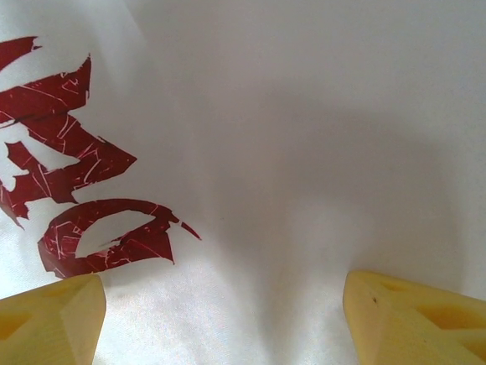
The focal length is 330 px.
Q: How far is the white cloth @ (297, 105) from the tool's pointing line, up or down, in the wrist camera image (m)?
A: 0.048 metres up
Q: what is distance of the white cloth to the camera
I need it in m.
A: 0.090 metres
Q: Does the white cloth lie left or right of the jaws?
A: Right
